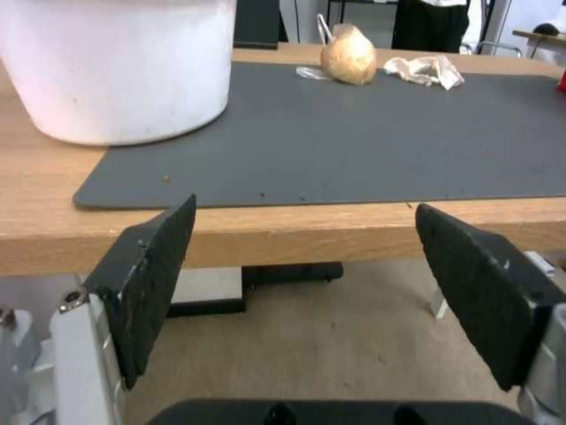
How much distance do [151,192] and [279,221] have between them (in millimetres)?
87

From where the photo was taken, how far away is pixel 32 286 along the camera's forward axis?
33.96 inches

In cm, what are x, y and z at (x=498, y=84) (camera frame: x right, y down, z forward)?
(38.2, -16.9, 50.5)

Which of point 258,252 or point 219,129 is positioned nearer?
point 258,252

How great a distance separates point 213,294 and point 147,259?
1.01m

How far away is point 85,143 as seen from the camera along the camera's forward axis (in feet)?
0.74

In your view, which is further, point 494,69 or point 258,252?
point 494,69

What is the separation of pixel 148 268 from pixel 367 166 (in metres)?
0.19

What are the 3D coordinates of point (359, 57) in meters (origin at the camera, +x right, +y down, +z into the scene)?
(0.113, -0.171, 0.423)

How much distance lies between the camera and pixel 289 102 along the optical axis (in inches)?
13.83

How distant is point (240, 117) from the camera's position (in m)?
0.30

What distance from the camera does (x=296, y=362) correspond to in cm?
93.5

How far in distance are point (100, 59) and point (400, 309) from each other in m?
1.17

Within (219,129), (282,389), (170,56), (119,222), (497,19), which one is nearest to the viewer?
(119,222)

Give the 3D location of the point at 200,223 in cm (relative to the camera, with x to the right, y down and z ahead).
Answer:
(-5.0, 0.5, 17.3)

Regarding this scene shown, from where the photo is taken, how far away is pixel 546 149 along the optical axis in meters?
0.29

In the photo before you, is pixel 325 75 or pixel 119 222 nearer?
pixel 119 222

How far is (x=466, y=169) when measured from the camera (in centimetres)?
24.8

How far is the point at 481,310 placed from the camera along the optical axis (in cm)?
8.5

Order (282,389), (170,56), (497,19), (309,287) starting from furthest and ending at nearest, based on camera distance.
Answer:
(497,19) → (309,287) → (282,389) → (170,56)

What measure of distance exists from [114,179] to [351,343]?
95.0 centimetres

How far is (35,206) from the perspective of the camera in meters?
0.17

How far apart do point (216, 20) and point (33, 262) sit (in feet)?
0.61
